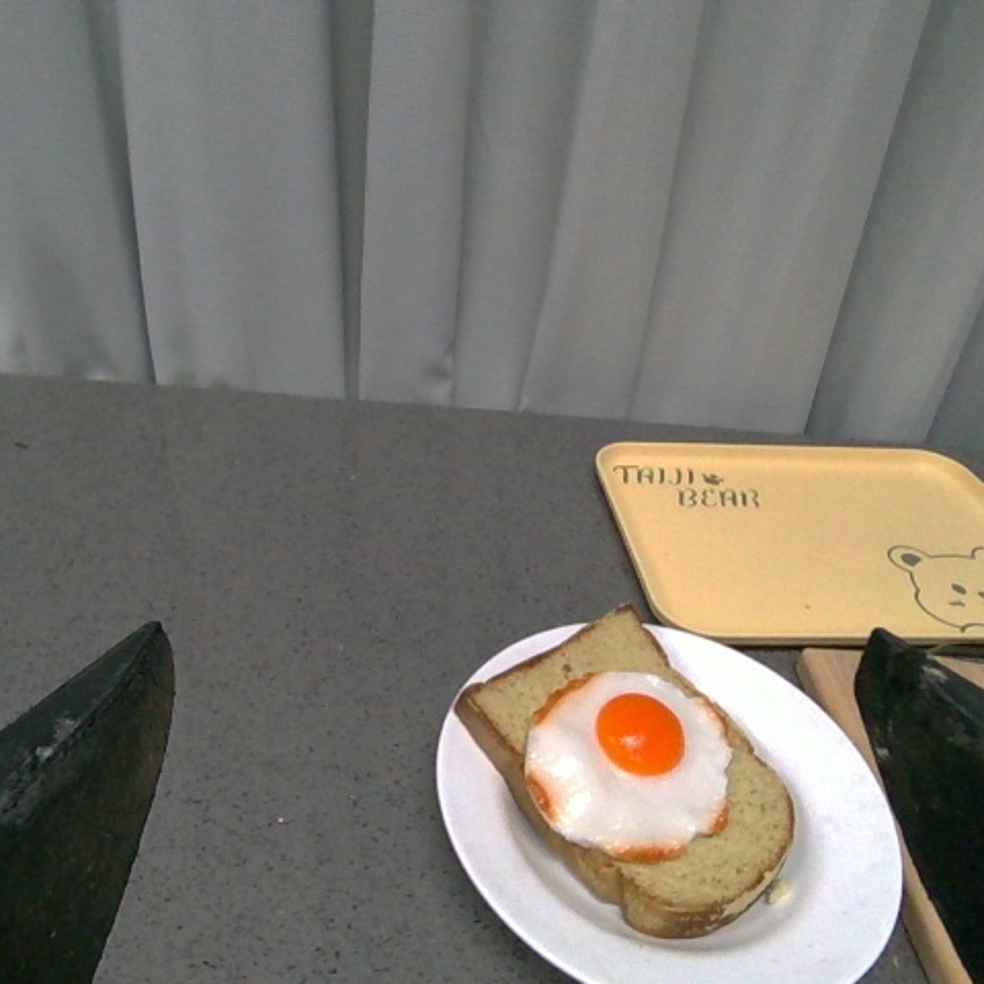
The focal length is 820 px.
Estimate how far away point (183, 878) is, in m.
0.347
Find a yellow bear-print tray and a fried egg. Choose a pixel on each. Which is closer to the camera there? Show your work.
Yellow bear-print tray: pixel (804, 556), depth ~ 57.9 cm
Fried egg: pixel (630, 761), depth ~ 33.7 cm
Compare the depths: 33.7 < 57.9
Closer: fried egg
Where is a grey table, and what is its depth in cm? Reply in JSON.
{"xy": [191, 534], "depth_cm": 55.9}
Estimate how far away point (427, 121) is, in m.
0.593
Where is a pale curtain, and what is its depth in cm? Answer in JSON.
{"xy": [396, 185], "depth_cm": 61.9}
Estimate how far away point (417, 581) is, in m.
0.529
